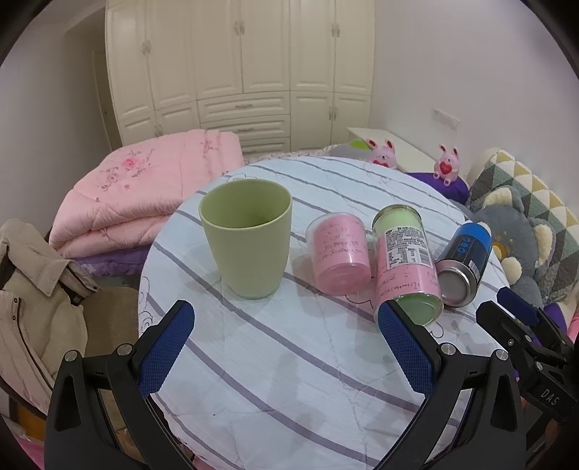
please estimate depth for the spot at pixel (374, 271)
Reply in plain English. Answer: Maybe 239 millimetres.
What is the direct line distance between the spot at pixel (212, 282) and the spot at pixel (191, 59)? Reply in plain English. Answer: About 1930 millimetres.
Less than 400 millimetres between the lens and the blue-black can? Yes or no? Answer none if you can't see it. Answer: yes
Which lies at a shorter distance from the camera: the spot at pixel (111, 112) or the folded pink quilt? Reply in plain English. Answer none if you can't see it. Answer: It's the folded pink quilt.
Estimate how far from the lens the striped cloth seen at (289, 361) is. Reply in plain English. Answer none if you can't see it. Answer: Roughly 173 millimetres from the viewpoint.
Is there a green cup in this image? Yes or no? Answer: yes
